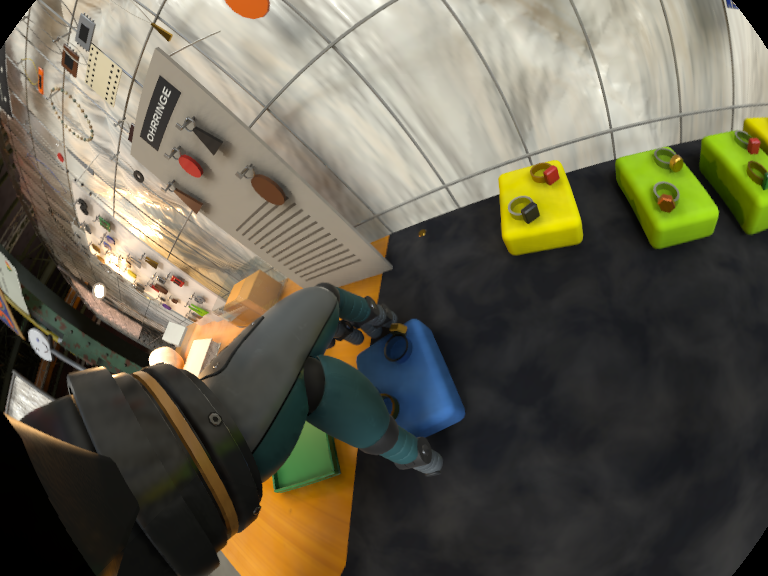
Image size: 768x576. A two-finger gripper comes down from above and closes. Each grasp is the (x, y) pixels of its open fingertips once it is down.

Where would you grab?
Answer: [[494, 218], [585, 198]]

